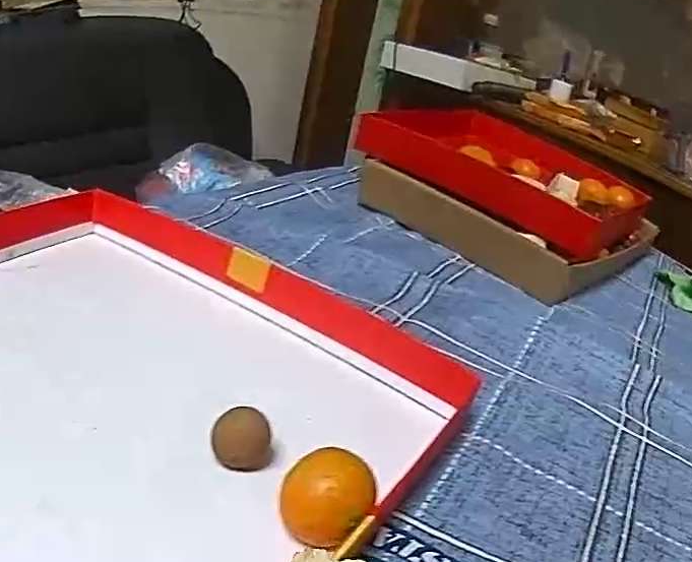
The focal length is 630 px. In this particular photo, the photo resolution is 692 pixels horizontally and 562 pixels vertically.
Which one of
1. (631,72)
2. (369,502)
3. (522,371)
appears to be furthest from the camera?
(631,72)

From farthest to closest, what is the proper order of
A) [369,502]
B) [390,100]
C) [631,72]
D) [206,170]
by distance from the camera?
1. [390,100]
2. [631,72]
3. [206,170]
4. [369,502]

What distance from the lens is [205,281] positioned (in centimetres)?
34.0

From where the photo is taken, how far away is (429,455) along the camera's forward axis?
228 mm

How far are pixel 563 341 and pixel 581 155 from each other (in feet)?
2.19

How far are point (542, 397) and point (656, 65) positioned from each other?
1017 millimetres

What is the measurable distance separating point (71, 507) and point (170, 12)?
143.6 centimetres

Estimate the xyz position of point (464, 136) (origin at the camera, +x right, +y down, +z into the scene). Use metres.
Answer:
(0.138, -0.176, 0.722)

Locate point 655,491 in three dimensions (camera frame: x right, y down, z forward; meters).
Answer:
(0.159, 0.096, 0.277)

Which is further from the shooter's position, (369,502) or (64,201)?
(64,201)

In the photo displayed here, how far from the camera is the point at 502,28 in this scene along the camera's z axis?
4.290 feet

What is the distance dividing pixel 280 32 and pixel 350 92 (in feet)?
0.95

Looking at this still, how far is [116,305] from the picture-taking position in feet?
0.99

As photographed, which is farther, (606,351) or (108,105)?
(108,105)

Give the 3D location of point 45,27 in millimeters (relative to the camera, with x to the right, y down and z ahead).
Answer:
(-565, -545, 1079)

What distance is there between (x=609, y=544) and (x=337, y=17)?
54.81 inches

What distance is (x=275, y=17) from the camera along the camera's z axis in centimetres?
158.7

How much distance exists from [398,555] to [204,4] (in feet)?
4.94

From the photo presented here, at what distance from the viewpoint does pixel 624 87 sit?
3.649 feet

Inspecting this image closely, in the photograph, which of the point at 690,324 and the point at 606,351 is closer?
the point at 606,351

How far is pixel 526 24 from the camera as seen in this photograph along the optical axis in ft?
4.14

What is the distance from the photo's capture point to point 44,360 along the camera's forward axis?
248 millimetres

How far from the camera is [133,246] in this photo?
0.36m
